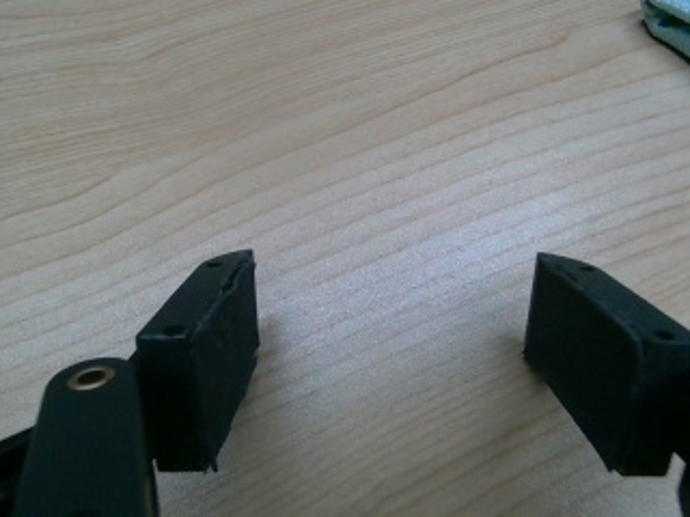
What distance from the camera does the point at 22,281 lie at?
4.51 inches

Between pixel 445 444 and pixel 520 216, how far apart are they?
63mm

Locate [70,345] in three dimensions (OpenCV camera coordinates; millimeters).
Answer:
(-62, 20, 106)

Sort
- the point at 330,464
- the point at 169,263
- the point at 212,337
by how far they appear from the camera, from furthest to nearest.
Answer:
the point at 169,263, the point at 330,464, the point at 212,337

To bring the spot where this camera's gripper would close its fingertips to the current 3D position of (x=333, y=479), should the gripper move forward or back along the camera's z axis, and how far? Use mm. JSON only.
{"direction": "back", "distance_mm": 22}

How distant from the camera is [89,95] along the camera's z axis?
14.9 centimetres

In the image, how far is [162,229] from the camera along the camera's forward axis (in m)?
0.122

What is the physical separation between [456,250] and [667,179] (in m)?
0.067

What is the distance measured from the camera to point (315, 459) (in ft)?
0.308

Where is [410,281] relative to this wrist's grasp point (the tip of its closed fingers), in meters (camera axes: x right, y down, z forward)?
(0.006, -0.002, 0.001)

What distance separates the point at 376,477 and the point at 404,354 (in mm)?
26

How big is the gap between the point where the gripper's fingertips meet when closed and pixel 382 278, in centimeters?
0.3

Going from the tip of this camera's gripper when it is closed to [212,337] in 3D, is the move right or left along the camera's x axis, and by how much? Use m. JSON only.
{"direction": "left", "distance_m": 0.030}

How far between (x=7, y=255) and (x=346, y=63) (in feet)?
0.374

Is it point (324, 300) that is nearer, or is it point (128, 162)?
point (324, 300)

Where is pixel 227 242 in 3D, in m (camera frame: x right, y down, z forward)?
(-0.030, -0.004, 0.120)

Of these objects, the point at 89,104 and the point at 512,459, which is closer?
the point at 512,459

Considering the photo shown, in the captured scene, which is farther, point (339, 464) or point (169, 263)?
point (169, 263)

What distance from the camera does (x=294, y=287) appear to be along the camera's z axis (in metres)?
0.114

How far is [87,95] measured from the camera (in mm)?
149

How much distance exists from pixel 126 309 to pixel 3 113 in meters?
0.086

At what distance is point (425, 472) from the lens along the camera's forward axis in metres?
0.092

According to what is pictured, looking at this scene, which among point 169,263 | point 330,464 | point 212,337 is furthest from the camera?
point 169,263

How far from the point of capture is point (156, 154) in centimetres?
13.6

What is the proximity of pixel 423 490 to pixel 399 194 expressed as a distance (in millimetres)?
73

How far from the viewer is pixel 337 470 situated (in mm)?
93

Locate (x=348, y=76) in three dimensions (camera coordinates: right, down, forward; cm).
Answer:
(0.1, -6.0, 15.3)
